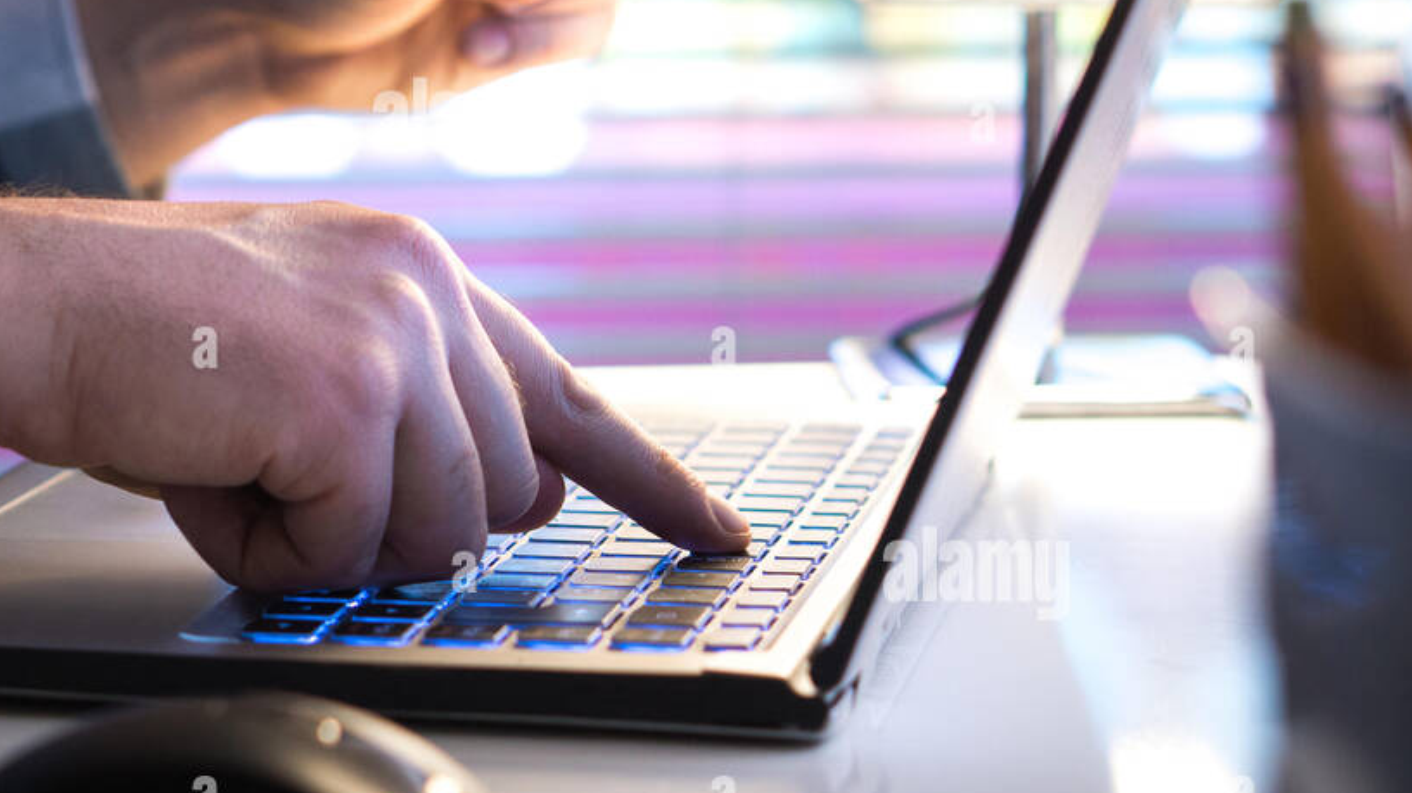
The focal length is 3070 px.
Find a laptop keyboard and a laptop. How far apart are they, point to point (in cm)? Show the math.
Laptop keyboard: pixel (631, 564), depth ≈ 76.2 cm
Laptop: pixel (581, 572), depth ≈ 75.5 cm
Difference in the image plane ≈ 1.3 cm
Depth difference = 76.2 − 75.5 = 0.7 cm
Straight-line distance = √(difference in the image plane² + depth difference²) = √(1.3² + 0.7²) = 1.5 cm
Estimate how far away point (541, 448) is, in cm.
75.6
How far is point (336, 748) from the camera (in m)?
0.561
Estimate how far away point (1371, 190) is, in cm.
48.8
